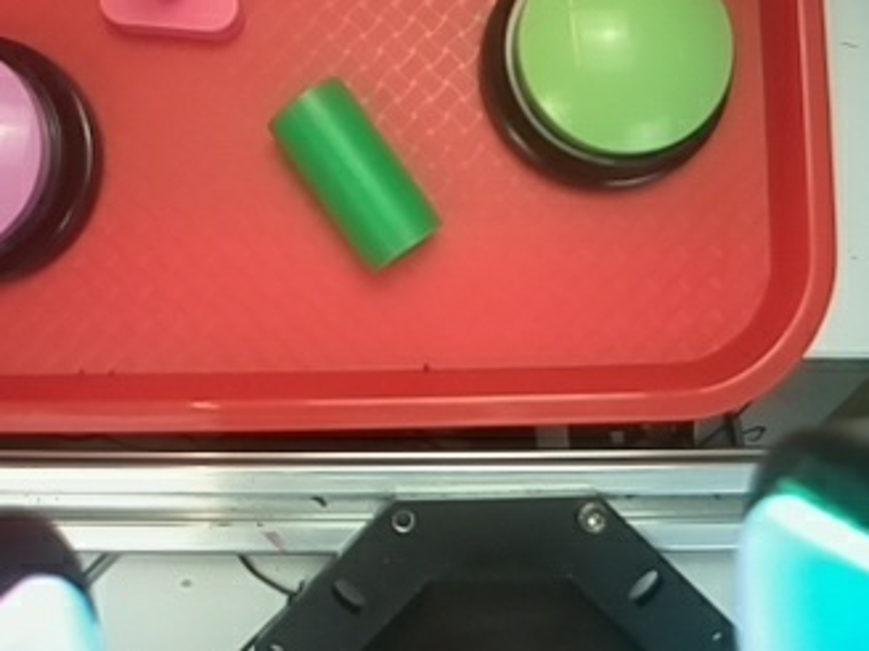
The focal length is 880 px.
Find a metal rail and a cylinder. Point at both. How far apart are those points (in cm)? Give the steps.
Metal rail: pixel (229, 488), depth ≈ 28.5 cm
Cylinder: pixel (353, 170), depth ≈ 27.4 cm
Difference in the image plane ≈ 11.1 cm
Depth difference = 28.5 − 27.4 = 1.1 cm
Straight-line distance = √(difference in the image plane² + depth difference²) = √(11.1² + 1.1²) = 11.2 cm
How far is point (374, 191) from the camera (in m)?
0.274
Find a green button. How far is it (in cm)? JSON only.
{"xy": [623, 51], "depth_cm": 26.7}
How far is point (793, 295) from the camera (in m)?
0.294
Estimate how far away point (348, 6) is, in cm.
30.4
